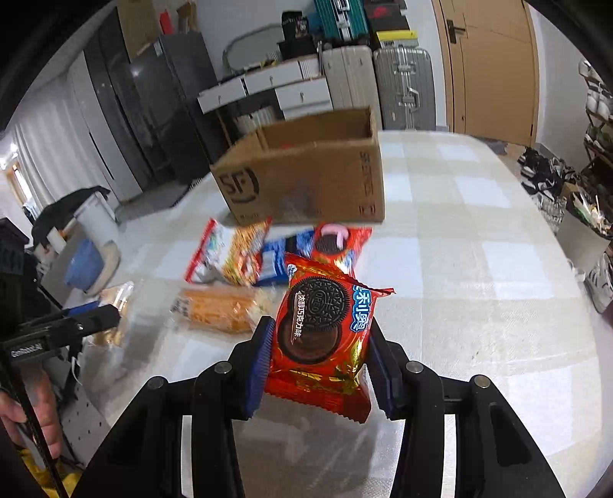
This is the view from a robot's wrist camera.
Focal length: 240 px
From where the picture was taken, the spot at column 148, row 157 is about 2041 mm away.
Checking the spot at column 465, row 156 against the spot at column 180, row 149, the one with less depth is the spot at column 465, row 156.
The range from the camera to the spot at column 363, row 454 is 125 mm.
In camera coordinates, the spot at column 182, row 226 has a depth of 413 mm.
